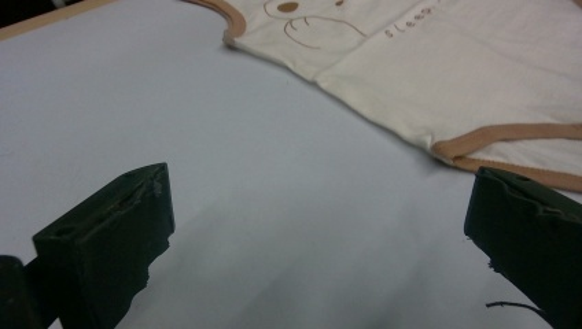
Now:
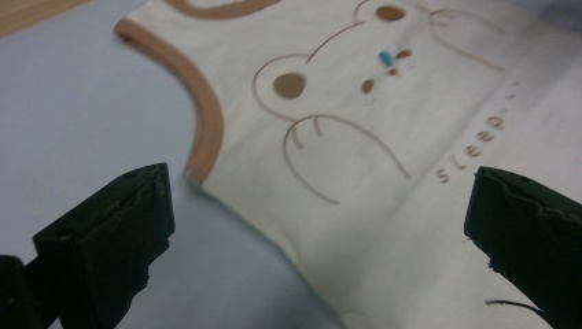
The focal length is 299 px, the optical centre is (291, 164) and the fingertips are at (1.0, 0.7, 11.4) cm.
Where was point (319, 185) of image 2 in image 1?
[307, 42]
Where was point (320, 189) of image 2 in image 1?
[308, 44]
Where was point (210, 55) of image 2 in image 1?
out of view
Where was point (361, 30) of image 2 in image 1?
out of view
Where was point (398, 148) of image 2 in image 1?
[359, 25]
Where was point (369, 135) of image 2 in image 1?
[340, 21]
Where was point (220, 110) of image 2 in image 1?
[243, 18]
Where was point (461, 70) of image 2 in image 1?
out of view
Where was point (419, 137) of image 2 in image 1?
[373, 20]
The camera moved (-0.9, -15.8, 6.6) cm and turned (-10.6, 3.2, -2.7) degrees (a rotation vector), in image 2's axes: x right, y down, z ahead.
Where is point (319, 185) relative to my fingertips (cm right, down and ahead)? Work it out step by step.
Same point in image 1: (307, 42)
Lens distortion: small
Without the rotation = (307, 42) rotated by (10.6, -3.2, 2.7) degrees = (299, -28)
Parallax in y = -28 - 185 = -213 px
Pixels from centre = -28 - 164 = -192 px
Depth = (focal length * move down - pixels from centre * move ahead) / parallax = (299 * (-15.8) - (-192) * 6.6) / (-213) = (-4724.2 - (-1267.2)) / (-213) = -3457 / (-213) = 16.2 cm
Right of the camera = (x - centre x) * depth / focal length = (319 - 291) * 16.2 / 299 = 1.5 cm
Down from the camera = (y - centre y) * depth / focal length = (185 - 164) * 16.2 / 299 = 1.1 cm
Offset = (right, down, depth) - fingertips = (1.5, 1.1, 16.2) - (1.0, 0.7, 11.4) = (0.5, 0.4, 4.8) cm
Would the fingertips close on that exact spot? no
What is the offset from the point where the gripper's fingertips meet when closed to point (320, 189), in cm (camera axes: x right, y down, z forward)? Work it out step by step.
Same point in image 1: (308, 44)
Lens distortion: small
Without the rotation = (308, 44) rotated by (10.6, -3.2, 2.7) degrees = (300, -25)
Parallax in y = -25 - 189 = -214 px
Pixels from centre = -25 - 164 = -189 px
Depth = (focal length * move down - pixels from centre * move ahead) / parallax = (299 * (-15.8) - (-189) * 6.6) / (-214) = (-4724.2 - (-1247.4)) / (-214) = -3476.8 / (-214) = 16.2 cm
Right of the camera = (x - centre x) * depth / focal length = (320 - 291) * 16.2 / 299 = 1.6 cm
Down from the camera = (y - centre y) * depth / focal length = (189 - 164) * 16.2 / 299 = 1.4 cm
Offset = (right, down, depth) - fingertips = (1.6, 1.4, 16.2) - (1.0, 0.7, 11.4) = (0.6, 0.7, 4.8) cm
Would the fingertips close on that exact spot? no
